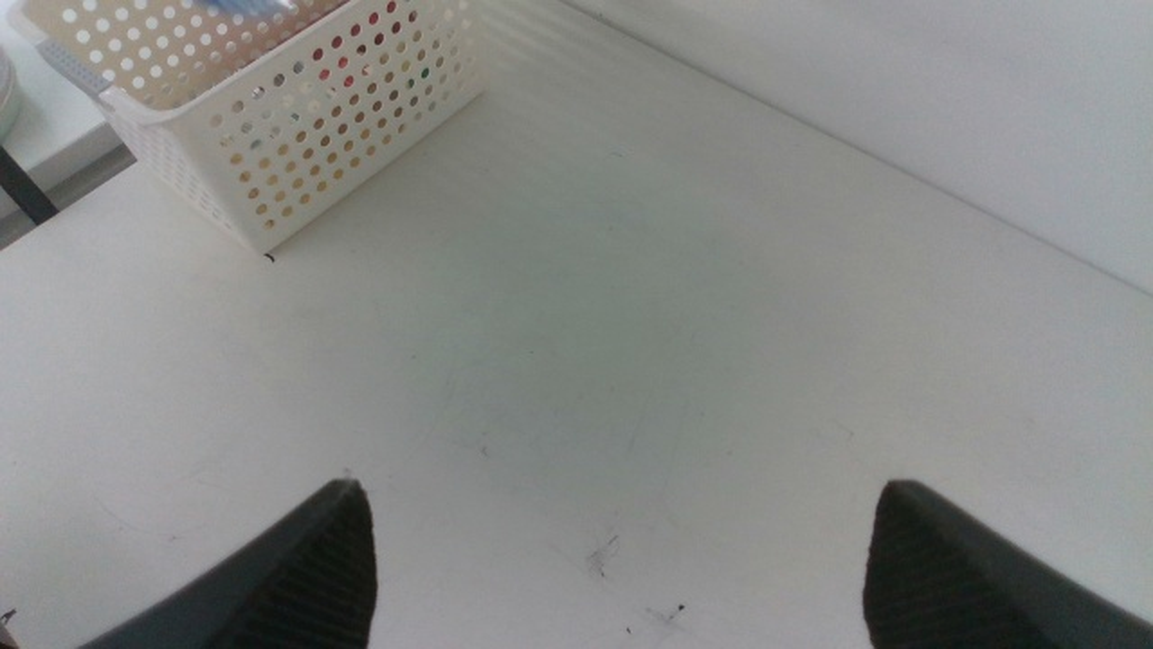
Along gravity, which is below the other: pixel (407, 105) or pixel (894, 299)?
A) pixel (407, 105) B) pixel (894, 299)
B
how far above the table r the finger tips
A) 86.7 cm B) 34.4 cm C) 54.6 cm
B
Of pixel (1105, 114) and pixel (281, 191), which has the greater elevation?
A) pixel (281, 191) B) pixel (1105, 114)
B
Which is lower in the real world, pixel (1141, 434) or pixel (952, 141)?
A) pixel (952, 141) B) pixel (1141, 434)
B
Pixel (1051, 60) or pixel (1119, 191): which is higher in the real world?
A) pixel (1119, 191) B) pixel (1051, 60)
B
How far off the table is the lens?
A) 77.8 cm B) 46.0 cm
B
